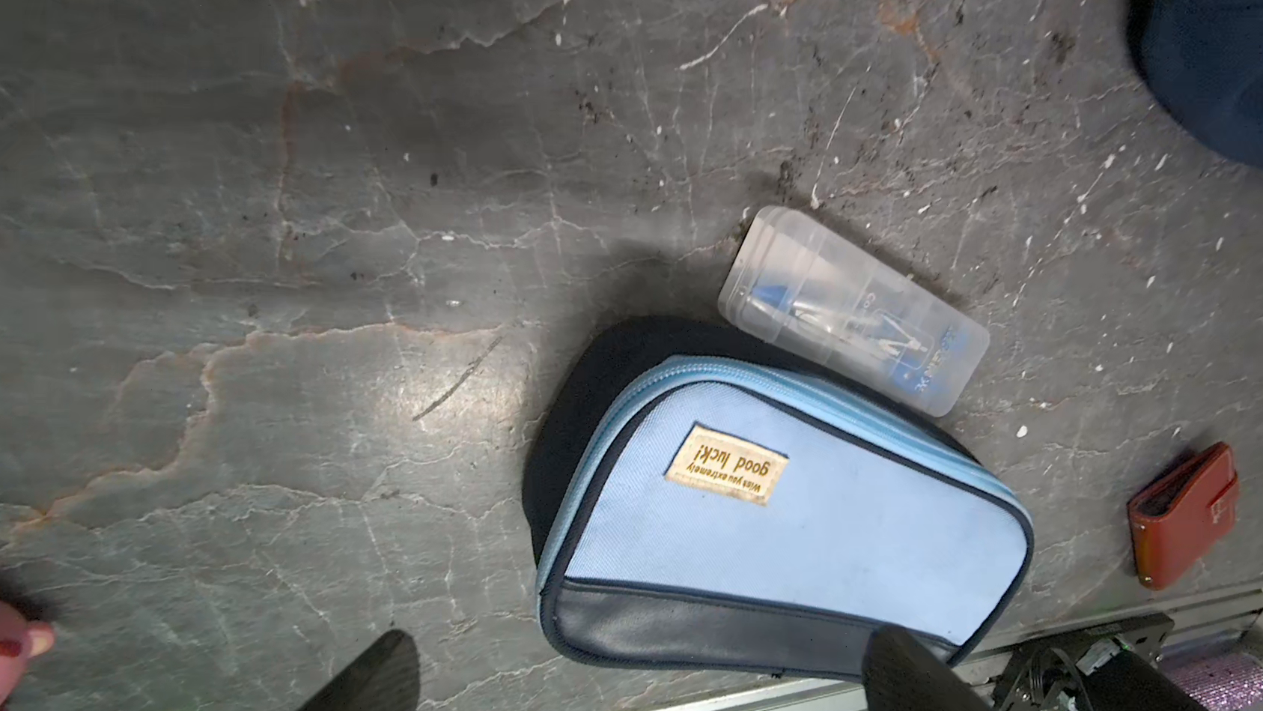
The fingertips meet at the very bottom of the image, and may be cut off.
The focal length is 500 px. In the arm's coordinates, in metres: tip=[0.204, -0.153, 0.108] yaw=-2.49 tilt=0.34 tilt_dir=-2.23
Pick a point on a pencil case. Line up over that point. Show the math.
Pencil case: at (781, 525)
Spot straight below the gripper: (575, 499)
Offset right in the image ≈ 0.077 m
Offset up in the image ≈ -0.032 m
Image right, in the arm's axes = (cos(yaw), sin(yaw)) = (cos(-2.49), sin(-2.49)) = (-0.795, -0.606)
Image up, in the arm's axes = (-sin(yaw), cos(yaw)) = (0.606, -0.795)
Move = offset right * image right + offset up * image up = 0.077 * (-0.795, -0.606) + (-0.032) * (0.606, -0.795) = (-0.081, -0.021) m
New position = tip + move = (0.204, -0.153) + (-0.081, -0.021) = (0.123, -0.174) m
Length of the move = sqrt((-0.081)^2 + (-0.021)^2) = 0.084 m
Lined up to begin with (within 0.02 m)? 0.084 >= 0.02, so no
